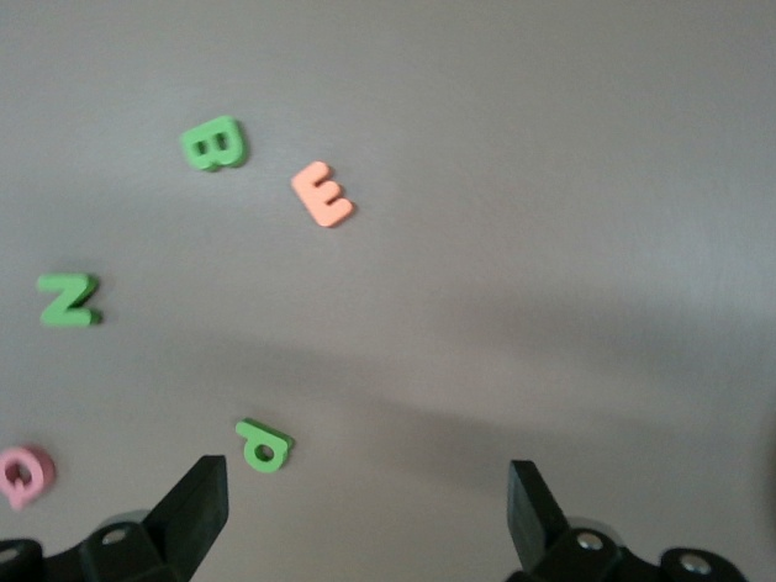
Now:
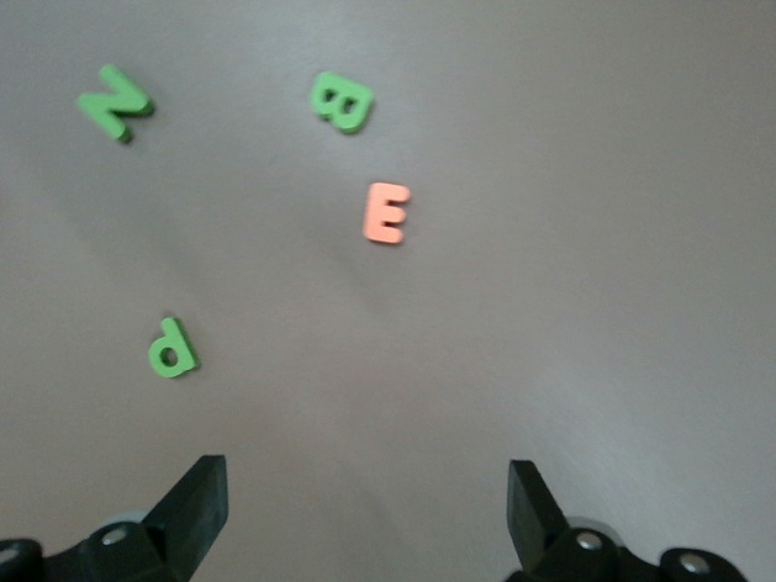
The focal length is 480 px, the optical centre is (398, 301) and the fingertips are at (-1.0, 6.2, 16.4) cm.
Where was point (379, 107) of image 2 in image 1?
[246, 122]
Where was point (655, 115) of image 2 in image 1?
out of view
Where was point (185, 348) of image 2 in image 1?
[271, 436]
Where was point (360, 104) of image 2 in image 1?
[229, 132]
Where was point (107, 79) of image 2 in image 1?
[47, 286]
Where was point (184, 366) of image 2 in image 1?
[281, 451]
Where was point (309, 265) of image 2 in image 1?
[302, 288]
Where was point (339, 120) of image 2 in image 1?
[225, 159]
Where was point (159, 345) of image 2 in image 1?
[250, 449]
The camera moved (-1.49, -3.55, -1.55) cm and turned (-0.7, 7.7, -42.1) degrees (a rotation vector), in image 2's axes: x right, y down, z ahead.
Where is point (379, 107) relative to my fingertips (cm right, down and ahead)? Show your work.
Same point in image 1: (246, 122)
Lens distortion: small
Corrected for the turn = (246, 122) rotated by (0.7, -7.7, 42.1) degrees = (348, 29)
Parallax in y = 29 - 107 = -78 px
Pixels from centre = 29 - 301 = -272 px
Depth = (focal length * move down - pixels from centre * move ahead) / parallax = (480 * (-3.55) - (-272) * (-1.55)) / (-78) = (-1704 - 421.6) / (-78) = -2125.6 / (-78) = 27.3 cm
Right of the camera = (x - centre x) * depth / focal length = (379 - 398) * 27.3 / 480 = -1.1 cm
Down from the camera = (y - centre y) * depth / focal length = (107 - 301) * 27.3 / 480 = -11.0 cm
From the fingertips = (right, down, depth) - fingertips = (-1.1, -11.0, 27.3) - (-1.0, 6.2, 16.4) = (-0.1, -17.2, 10.9) cm
Would closing now pinch that exact spot? no
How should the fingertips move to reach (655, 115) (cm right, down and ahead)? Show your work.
Same point in image 1: out of view, so can't triangulate
Depth by eye: about 26.4 cm
Right of the camera: about 14.3 cm
Down from the camera: about -10.4 cm
From the fingertips = (right, down, depth) - fingertips = (14.3, -10.4, 26.4) - (-1.0, 6.2, 16.4) = (15.3, -16.6, 10.0) cm
Would closing now pinch that exact spot? no
